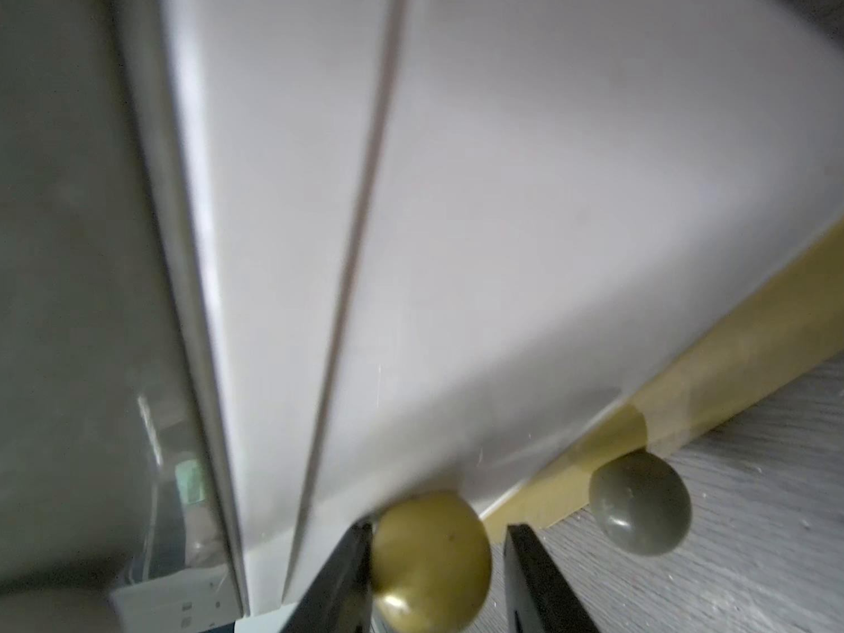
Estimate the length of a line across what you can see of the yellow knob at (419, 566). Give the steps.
Physical span ~ 2.6 cm
Edge pixels: (371, 569), (490, 564)
Span in the image = sqrt((490 - 371)**2 + (569 - 564)**2) = 119 px
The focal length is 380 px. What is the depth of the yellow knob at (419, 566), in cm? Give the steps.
Depth = focal length * physical span / span in the image = 380 * 2.6 / 119 = 8.3 cm
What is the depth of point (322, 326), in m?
0.044
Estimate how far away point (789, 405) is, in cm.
11.1
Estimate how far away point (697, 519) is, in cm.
13.5
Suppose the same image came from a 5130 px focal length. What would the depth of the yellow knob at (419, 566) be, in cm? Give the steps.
Depth = focal length * physical span / span in the image = 5130 * 2.6 / 119 = 112.1 cm
